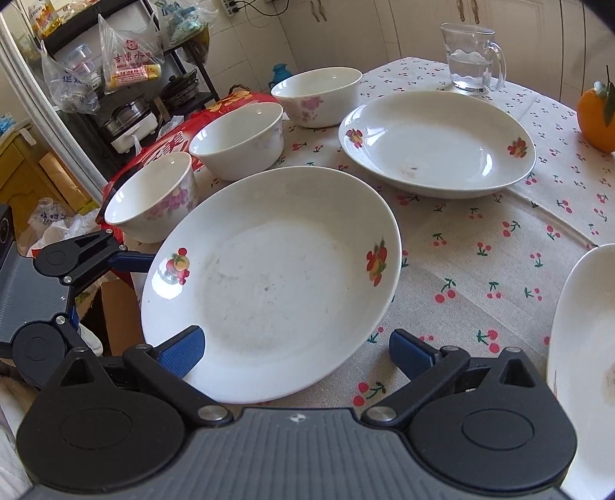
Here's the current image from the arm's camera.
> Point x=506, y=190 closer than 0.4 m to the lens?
yes
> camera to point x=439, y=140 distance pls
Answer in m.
0.246 m
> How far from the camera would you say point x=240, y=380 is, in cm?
14.6 cm
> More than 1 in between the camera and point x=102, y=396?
yes
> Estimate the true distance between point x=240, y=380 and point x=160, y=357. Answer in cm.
6.5 cm
